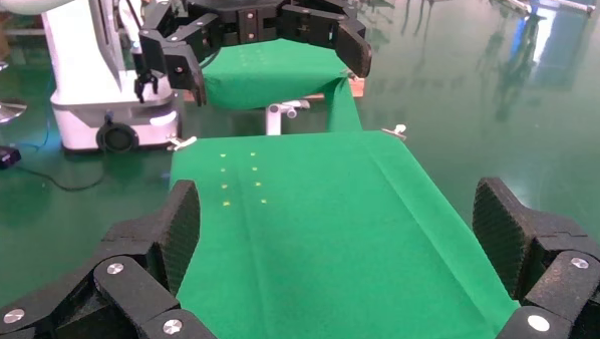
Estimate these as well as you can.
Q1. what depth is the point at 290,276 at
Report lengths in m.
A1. About 0.698 m.

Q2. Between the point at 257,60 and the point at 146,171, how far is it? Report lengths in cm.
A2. 73.5 cm or so.

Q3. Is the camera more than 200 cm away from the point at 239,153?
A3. no

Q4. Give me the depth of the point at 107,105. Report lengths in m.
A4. I'd say 1.765 m.

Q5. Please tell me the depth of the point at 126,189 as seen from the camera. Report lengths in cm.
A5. That's 174.3 cm.

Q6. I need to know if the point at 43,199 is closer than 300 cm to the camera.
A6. yes

